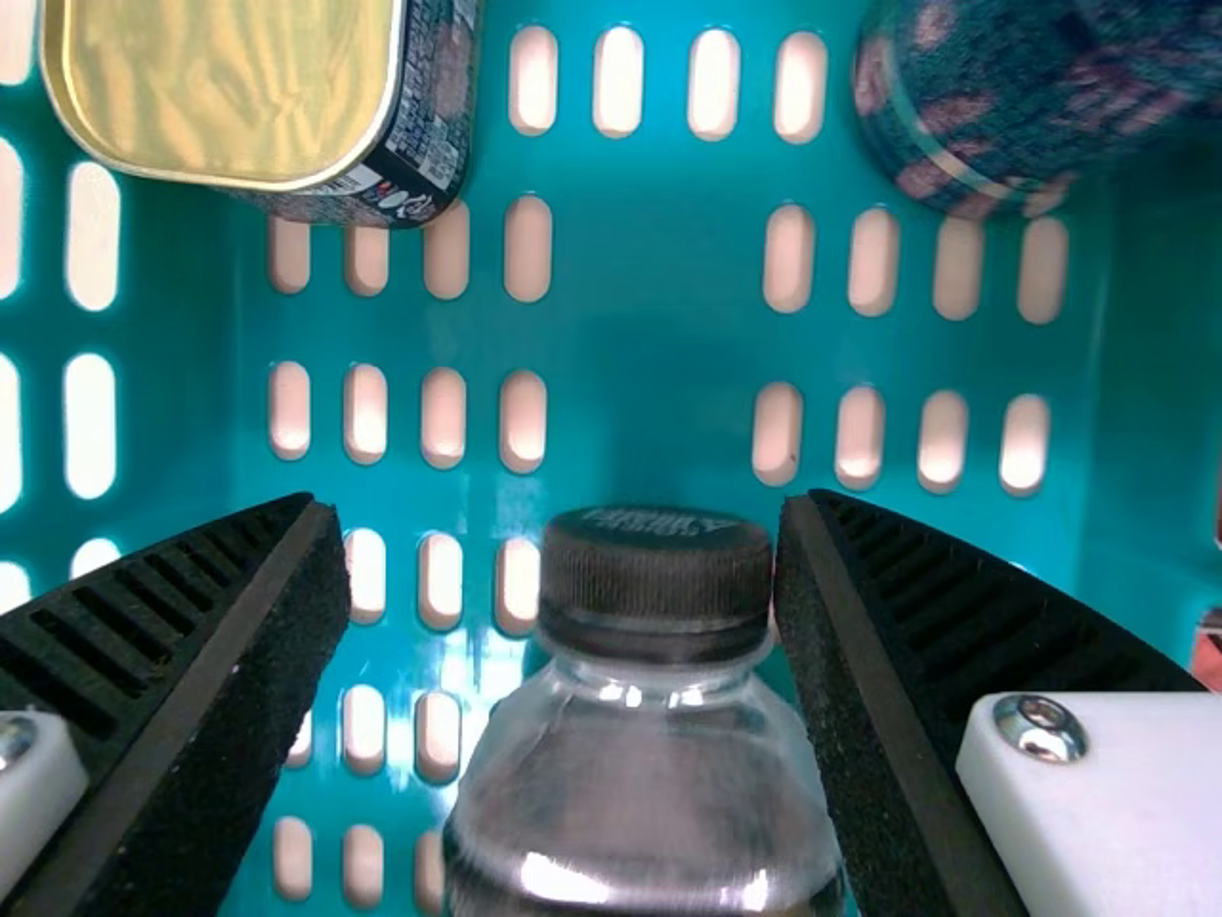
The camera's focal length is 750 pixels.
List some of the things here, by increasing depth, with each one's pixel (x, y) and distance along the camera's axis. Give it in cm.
1. rectangular metal can: [325, 111]; 11.1 cm
2. dark blue patterned can: [974, 109]; 11.3 cm
3. teal plastic basket: [694, 279]; 15.9 cm

